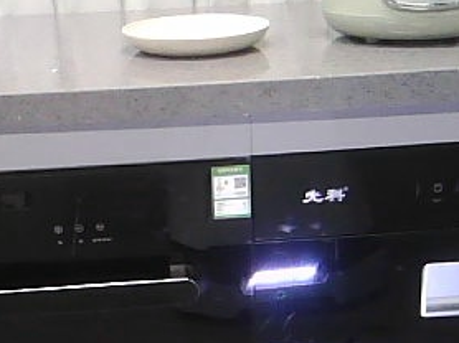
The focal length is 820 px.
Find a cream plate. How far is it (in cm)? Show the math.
Position in the image: (213, 43)
Endpoints: (130, 39), (266, 30)
Size in pixels = sqrt((266 - 130)^2 + (39 - 30)^2) = 136 px
Real size ≈ 17.3 cm
Distance from the camera = focal length * real size / size in pixels = 820 * 17.3 / 136 = 104.3 cm
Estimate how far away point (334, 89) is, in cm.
90.3
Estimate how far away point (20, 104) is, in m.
0.89
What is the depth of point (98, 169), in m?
0.93
